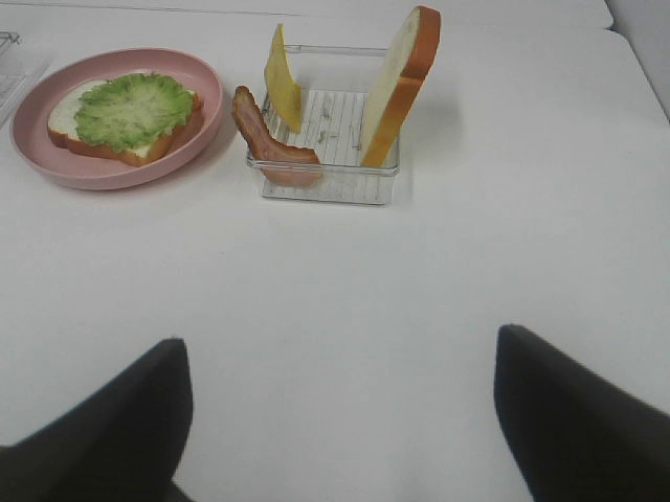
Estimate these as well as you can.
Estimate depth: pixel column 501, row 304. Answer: 40.7cm
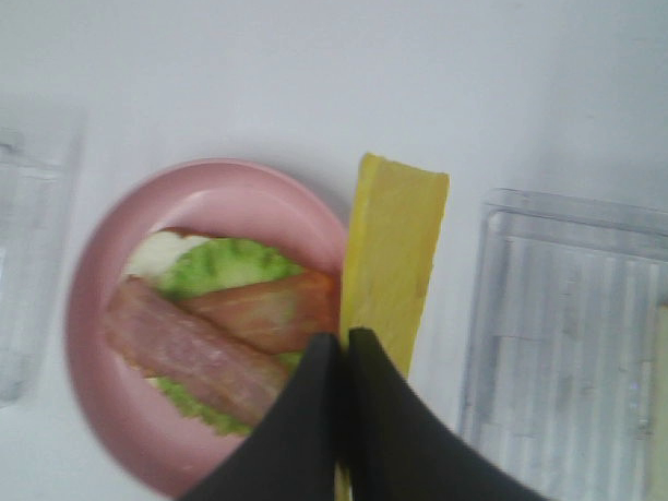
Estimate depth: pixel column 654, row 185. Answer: 31.0cm
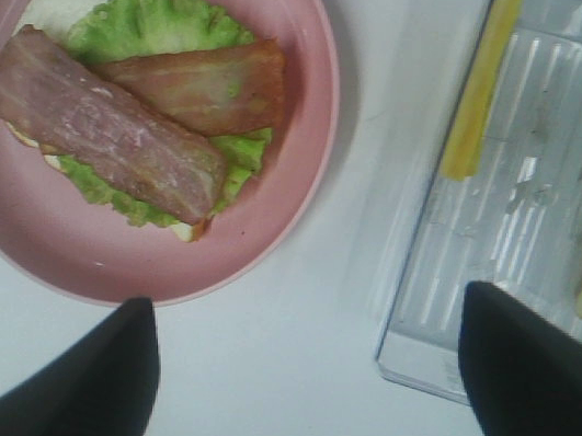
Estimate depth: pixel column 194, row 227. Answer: 28.3cm
